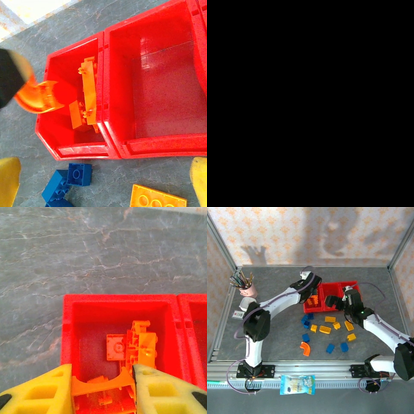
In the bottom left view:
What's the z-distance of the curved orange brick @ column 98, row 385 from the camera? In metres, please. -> 0.084 m
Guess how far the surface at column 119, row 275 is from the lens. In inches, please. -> 10.8 in
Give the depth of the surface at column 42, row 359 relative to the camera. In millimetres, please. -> 224 mm
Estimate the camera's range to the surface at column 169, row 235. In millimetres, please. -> 310 mm
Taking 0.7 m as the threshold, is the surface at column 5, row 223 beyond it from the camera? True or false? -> false
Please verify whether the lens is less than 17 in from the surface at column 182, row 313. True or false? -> true
